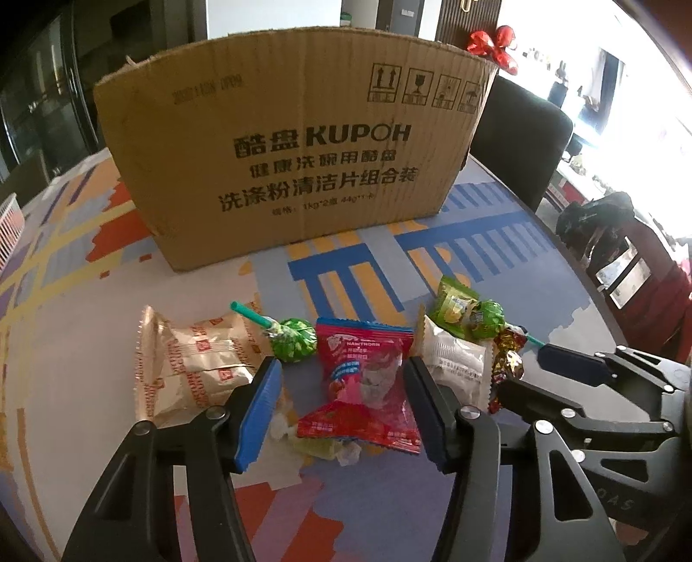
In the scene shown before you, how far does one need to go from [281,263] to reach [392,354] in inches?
4.09

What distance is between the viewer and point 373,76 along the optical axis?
0.100 m

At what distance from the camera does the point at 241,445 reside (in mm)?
63

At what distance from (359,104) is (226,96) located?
2.64 inches

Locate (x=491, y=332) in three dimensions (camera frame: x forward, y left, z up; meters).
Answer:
(0.148, -0.094, -0.024)

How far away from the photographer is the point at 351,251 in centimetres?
19.6

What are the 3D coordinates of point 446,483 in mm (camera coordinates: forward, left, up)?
(113, -58, -107)

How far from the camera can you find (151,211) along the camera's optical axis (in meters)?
0.120

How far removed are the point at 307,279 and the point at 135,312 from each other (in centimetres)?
13.5

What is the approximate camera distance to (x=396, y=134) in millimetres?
136

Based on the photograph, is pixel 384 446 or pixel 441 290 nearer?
pixel 384 446

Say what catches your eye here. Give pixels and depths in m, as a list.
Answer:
- red snack packet [363, 380]: 0.117 m
- beige biscuit pack [190, 367]: 0.106 m
- brown cardboard box [294, 142]: 0.123 m
- foil candy [508, 354]: 0.138 m
- green lollipop [292, 343]: 0.132 m
- small pale wrapped candy [320, 445]: 0.117 m

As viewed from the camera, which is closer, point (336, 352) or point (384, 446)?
point (384, 446)

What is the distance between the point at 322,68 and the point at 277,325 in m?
0.123

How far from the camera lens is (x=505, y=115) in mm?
456

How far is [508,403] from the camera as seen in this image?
0.114 metres

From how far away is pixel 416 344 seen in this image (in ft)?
0.412
